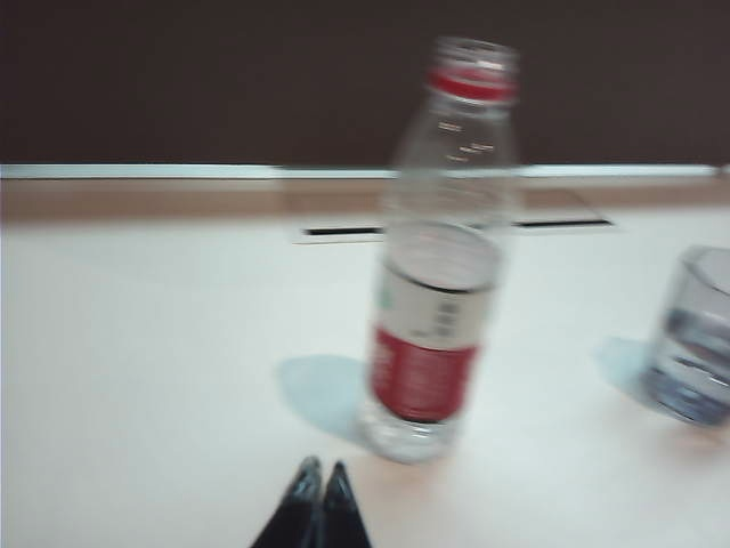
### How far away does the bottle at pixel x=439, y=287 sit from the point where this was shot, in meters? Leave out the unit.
0.24

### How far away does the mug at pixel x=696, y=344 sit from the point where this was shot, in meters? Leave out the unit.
0.34

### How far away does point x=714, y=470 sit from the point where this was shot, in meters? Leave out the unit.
0.33

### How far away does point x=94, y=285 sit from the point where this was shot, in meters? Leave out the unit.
0.42

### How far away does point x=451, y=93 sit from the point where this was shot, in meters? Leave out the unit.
0.20

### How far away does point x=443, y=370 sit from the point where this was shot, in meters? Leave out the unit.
0.26

